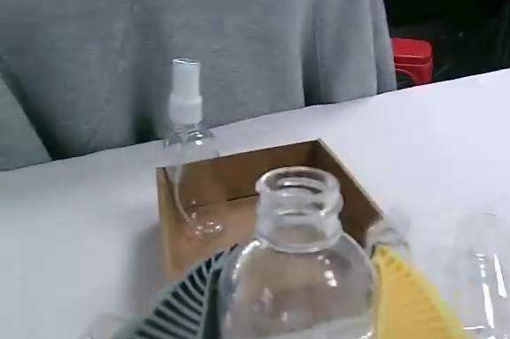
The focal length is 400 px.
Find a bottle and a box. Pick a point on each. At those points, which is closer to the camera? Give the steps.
Bottle: at (298, 285), depth ≈ 12.1 cm
Box: at (222, 183), depth ≈ 37.9 cm
Comparison: 12.1 < 37.9
Closer: bottle
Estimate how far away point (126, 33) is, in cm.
41.6
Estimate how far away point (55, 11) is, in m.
0.383
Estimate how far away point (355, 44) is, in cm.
53.0
